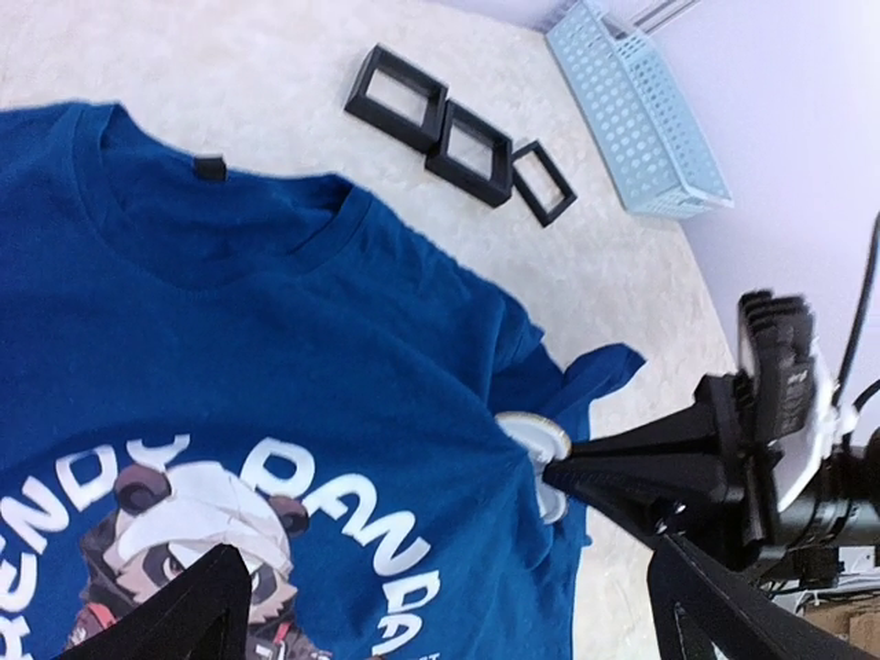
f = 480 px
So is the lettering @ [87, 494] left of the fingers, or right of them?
Left.

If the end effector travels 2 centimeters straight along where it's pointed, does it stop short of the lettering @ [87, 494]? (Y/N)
Y.

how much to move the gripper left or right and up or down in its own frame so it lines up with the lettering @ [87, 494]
Left 14.3 centimeters / down 3.8 centimeters.

